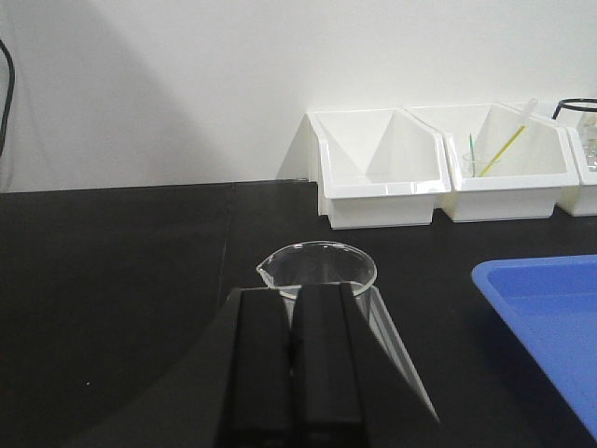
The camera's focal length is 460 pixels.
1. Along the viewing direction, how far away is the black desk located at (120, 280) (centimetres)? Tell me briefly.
Somewhere near 49.6 cm.
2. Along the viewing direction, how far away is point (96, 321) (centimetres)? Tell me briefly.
Somewhere near 43.1 cm.
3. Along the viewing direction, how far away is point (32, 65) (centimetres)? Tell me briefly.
Somewhere near 68.8 cm.
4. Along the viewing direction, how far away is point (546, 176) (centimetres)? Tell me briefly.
Somewhere near 56.5 cm.
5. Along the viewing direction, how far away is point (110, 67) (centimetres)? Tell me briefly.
Somewhere near 69.8 cm.
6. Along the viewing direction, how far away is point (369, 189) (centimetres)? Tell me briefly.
Somewhere near 55.0 cm.
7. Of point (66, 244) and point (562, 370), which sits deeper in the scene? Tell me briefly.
Probably point (66, 244).
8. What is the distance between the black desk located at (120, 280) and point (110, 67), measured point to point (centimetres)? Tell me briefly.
36.1 cm
